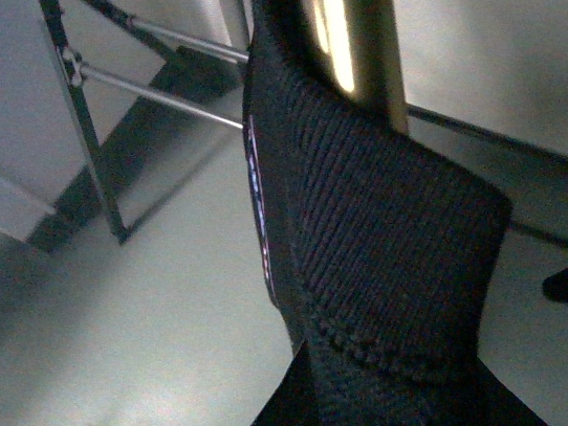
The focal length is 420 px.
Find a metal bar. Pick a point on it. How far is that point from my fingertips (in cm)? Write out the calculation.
Where the fingertips would meet: pixel (358, 285), depth ≈ 10.0 cm
Metal bar: pixel (351, 20), depth ≈ 7.5 cm
Forward = object depth − fingertip depth = 7.5 − 10.0 = -2.5 cm
Right of the fingertips ≈ -0.3 cm
Down from the fingertips ≈ -5.3 cm
Distance = √(forward² + right² + down²) = √((-2.5)² + (-0.3)² + (-5.3)²) = 5.9 cm
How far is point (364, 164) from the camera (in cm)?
6.2
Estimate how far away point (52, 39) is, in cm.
80.4
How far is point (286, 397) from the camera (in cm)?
6.1
